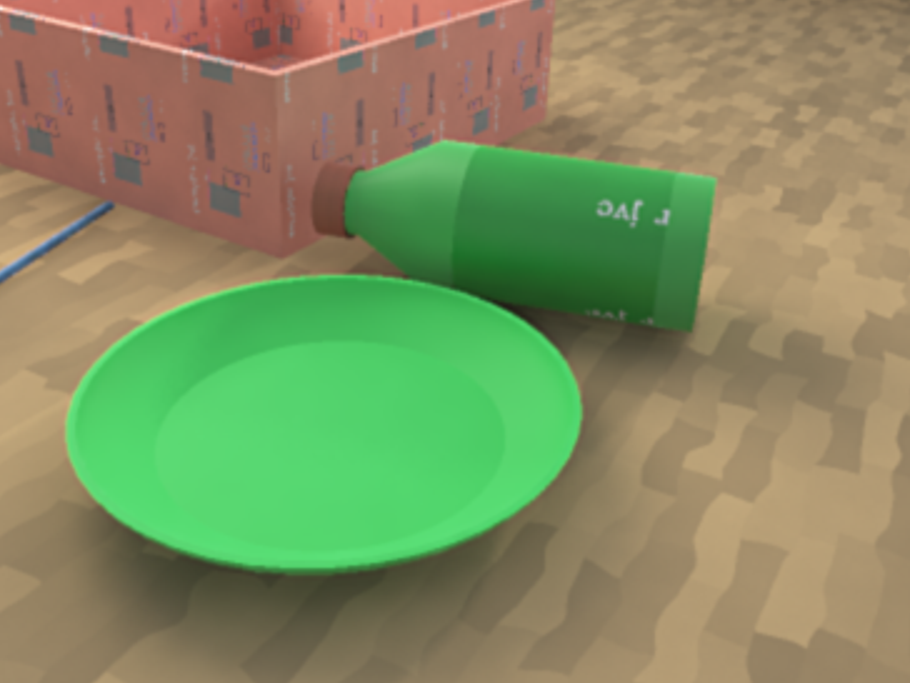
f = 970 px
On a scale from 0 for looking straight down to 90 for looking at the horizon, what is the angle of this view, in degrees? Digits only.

59

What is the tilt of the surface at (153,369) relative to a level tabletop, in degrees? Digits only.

34

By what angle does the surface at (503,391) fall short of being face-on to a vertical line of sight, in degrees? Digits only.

27

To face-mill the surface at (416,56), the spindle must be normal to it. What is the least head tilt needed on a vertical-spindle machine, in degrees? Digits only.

90

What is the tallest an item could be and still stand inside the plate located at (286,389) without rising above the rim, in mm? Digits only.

15

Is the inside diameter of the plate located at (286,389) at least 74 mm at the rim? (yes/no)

yes

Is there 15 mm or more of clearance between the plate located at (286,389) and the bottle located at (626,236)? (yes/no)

no

